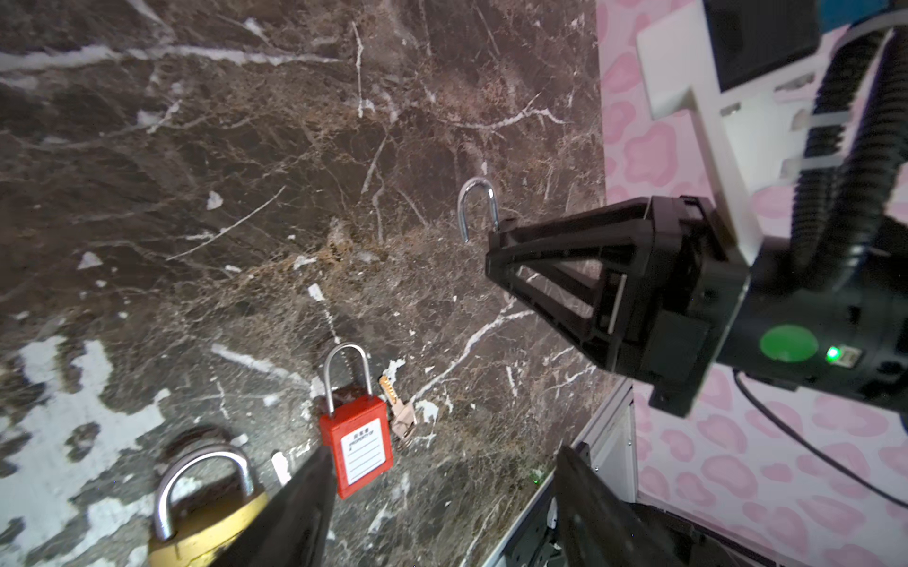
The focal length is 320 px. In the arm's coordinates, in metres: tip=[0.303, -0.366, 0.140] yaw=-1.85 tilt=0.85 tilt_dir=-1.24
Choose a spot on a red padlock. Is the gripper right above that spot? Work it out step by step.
Red padlock: at (354, 428)
Going straight down, the gripper lands at: (287, 372)
Error right in the picture ≈ 0.033 m
Error up in the picture ≈ -0.035 m
Picture right, in the arm's axes = (cos(yaw), sin(yaw)) = (cos(-1.85), sin(-1.85)) = (-0.276, -0.961)
Picture up, in the arm's axes = (-sin(yaw), cos(yaw)) = (0.961, -0.276)
Move = error right · picture right + error up · picture up = 0.033 · (-0.276, -0.961) + (-0.035) · (0.961, -0.276) = (-0.043, -0.022) m
Goal = tip + move = (0.303, -0.366) + (-0.043, -0.022) = (0.260, -0.388) m
Length of the move = √((-0.043)² + (-0.022)²) = 0.048 m
Lined up (within 0.02 m)? 0.048 ≥ 0.02, so no
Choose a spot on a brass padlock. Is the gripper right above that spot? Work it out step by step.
Brass padlock: at (187, 544)
Going straight down, the gripper lands at: (287, 372)
Error right in the picture ≈ -0.049 m
Error up in the picture ≈ -0.062 m
Picture right, in the arm's axes = (cos(yaw), sin(yaw)) = (cos(-1.85), sin(-1.85)) = (-0.276, -0.961)
Picture up, in the arm's axes = (-sin(yaw), cos(yaw)) = (0.961, -0.276)
Move = error right · picture right + error up · picture up = -0.049 · (-0.276, -0.961) + (-0.062) · (0.961, -0.276) = (-0.046, 0.064) m
Goal = tip + move = (0.303, -0.366) + (-0.046, 0.064) = (0.257, -0.302) m
Length of the move = √((-0.046)² + 0.064²) = 0.079 m
Lined up (within 0.02 m)? 0.079 ≥ 0.02, so no
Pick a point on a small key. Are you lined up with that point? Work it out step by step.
Small key: at (405, 414)
Going straight down, the gripper lands at: (287, 372)
Error right in the picture ≈ 0.084 m
Error up in the picture ≈ -0.047 m
Picture right, in the arm's axes = (cos(yaw), sin(yaw)) = (cos(-1.85), sin(-1.85)) = (-0.276, -0.961)
Picture up, in the arm's axes = (-sin(yaw), cos(yaw)) = (0.961, -0.276)
Move = error right · picture right + error up · picture up = 0.084 · (-0.276, -0.961) + (-0.047) · (0.961, -0.276) = (-0.068, -0.068) m
Goal = tip + move = (0.303, -0.366) + (-0.068, -0.068) = (0.235, -0.434) m
Length of the move = √((-0.068)² + (-0.068)²) = 0.096 m
Lined up (within 0.02 m)? 0.096 ≥ 0.02, so no
